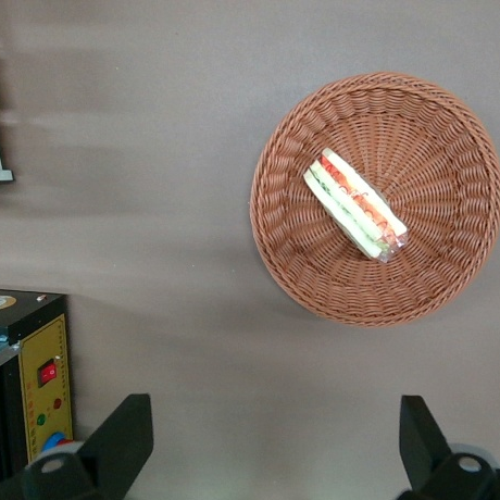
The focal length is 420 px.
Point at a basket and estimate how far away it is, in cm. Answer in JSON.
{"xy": [402, 130], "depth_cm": 50.8}
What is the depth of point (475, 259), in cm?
50.6
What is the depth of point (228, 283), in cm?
56.7
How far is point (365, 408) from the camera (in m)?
0.614
